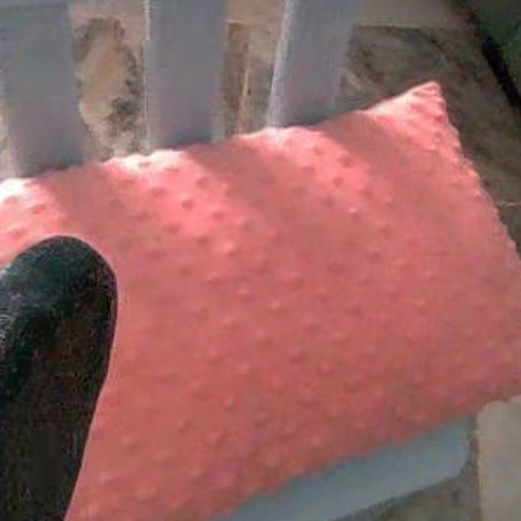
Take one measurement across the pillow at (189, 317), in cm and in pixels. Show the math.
Real size ≈ 21.2 cm
Edge pixels: (124, 159), (262, 492)
Apparent size = √((262 - 124)² + (492 - 159)²) = 360 px
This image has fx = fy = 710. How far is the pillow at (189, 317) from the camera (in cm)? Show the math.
Depth = focal length × real size / apparent size = 710 × 21.2 / 360 = 41.8 cm
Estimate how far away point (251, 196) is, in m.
0.423
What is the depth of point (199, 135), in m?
0.468
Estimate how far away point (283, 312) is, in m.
0.391
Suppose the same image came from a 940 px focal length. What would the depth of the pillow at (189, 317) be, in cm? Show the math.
Depth = focal length × real size / apparent size = 940 × 21.2 / 360 = 55.4 cm
